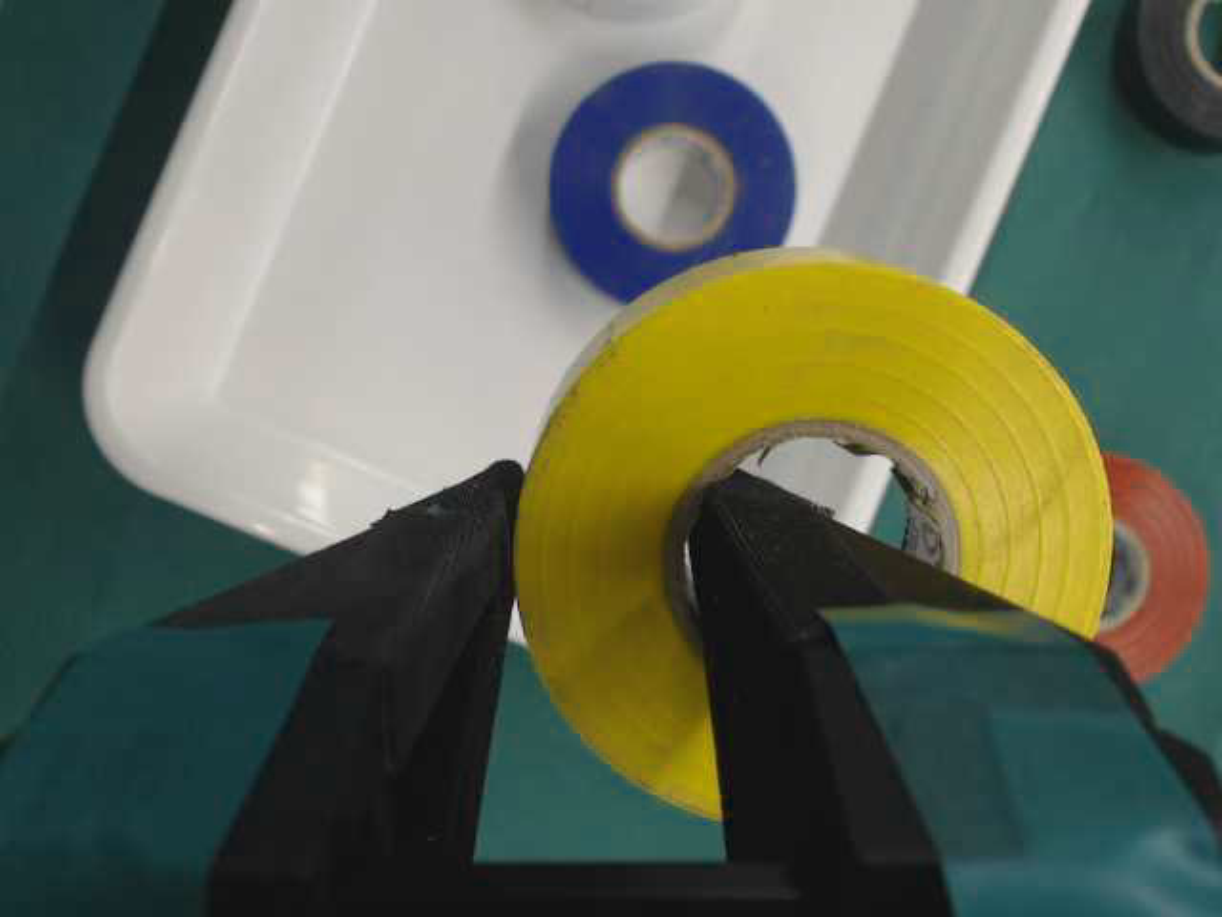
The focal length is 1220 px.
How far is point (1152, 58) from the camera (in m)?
0.38
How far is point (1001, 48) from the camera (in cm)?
37.1
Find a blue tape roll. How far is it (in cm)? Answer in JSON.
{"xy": [694, 96], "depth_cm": 36.8}
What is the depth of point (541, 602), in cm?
13.5
